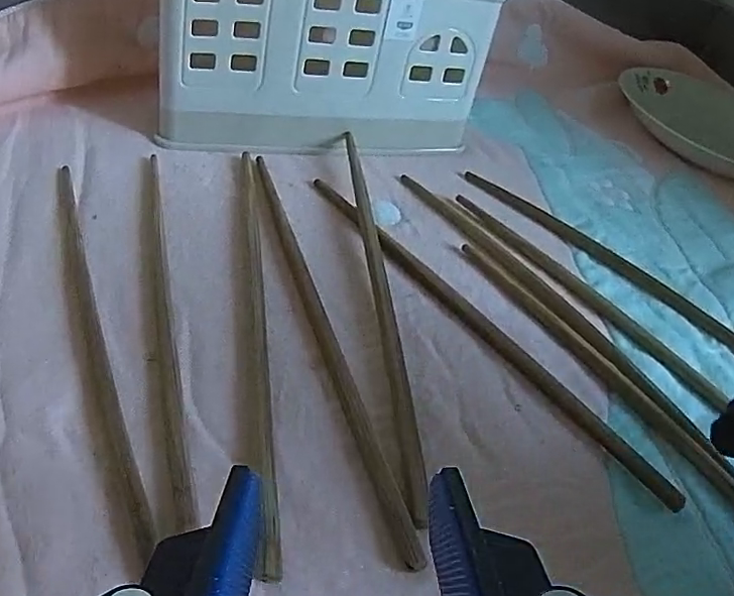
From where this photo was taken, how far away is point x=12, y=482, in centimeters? about 17.1 centimeters
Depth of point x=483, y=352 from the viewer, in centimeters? about 25.7 centimeters
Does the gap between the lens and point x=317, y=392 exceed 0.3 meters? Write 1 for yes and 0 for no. 0
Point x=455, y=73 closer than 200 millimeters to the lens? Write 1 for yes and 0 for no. 0
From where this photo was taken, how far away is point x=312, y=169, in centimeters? about 34.0 centimeters
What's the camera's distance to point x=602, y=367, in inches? about 10.2 inches
